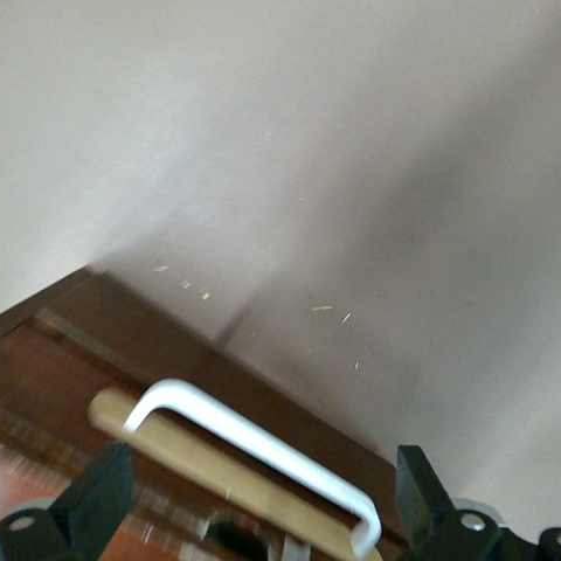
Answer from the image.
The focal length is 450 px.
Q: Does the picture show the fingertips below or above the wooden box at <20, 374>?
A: below
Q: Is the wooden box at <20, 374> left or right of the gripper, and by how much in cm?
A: left by 12.5 cm
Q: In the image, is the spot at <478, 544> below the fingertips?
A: yes
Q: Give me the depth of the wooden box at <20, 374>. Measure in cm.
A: 22.3 cm
